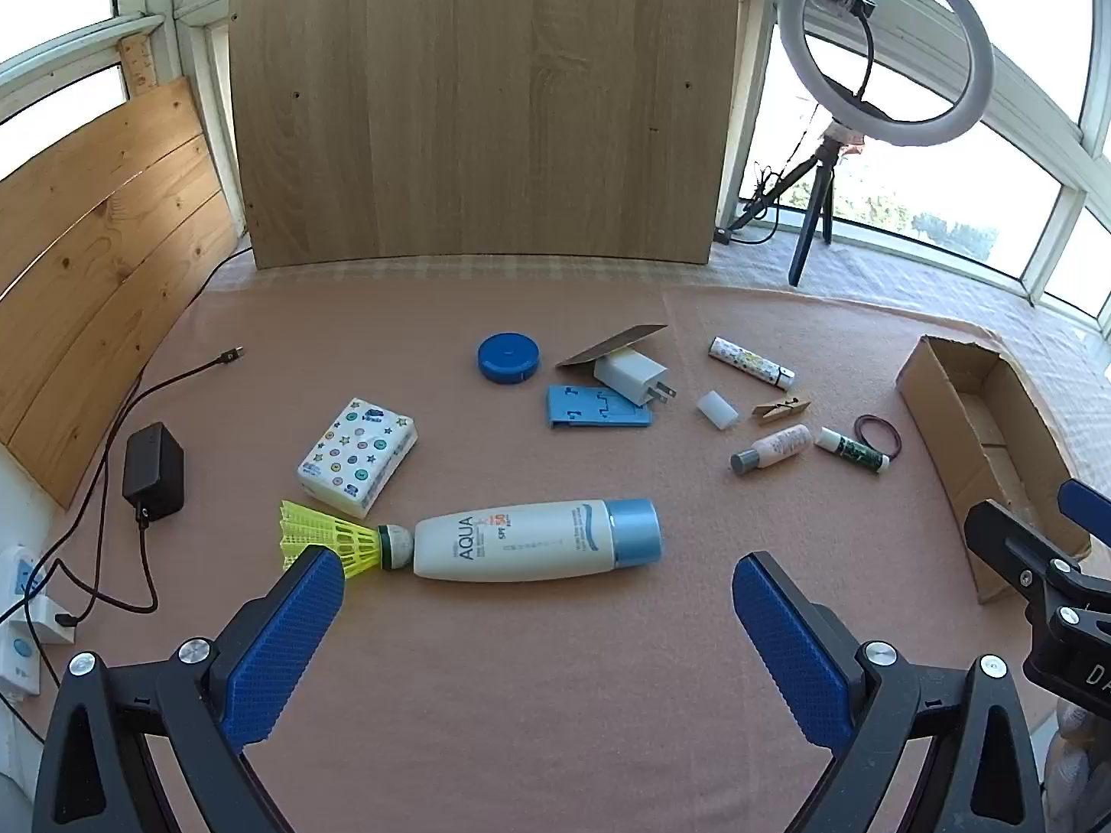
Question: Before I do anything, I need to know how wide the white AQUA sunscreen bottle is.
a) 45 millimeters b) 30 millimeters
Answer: a

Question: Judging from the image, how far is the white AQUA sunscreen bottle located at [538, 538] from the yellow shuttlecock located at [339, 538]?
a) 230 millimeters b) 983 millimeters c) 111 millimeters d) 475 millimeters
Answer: c

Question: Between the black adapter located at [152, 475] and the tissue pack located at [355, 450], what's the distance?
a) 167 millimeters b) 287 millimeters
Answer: a

